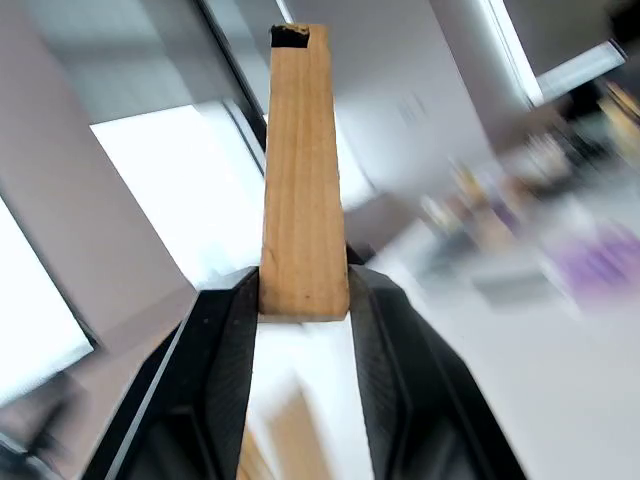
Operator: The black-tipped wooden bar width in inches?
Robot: 1.1 in.
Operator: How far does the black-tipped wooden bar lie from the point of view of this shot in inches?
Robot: 4.6 in.
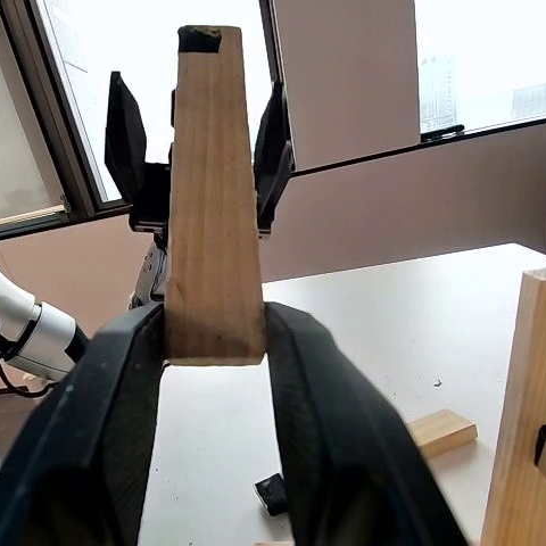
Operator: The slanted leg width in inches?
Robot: 1.2 in.
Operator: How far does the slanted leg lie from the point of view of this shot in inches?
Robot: 4.9 in.
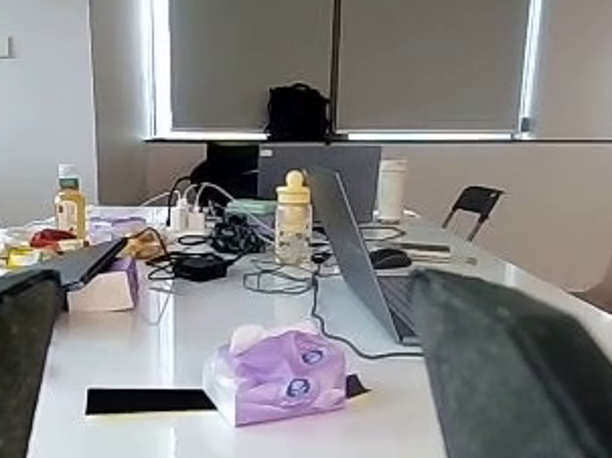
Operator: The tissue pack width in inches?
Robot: 3.3 in.
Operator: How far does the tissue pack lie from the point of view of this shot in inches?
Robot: 22.5 in.
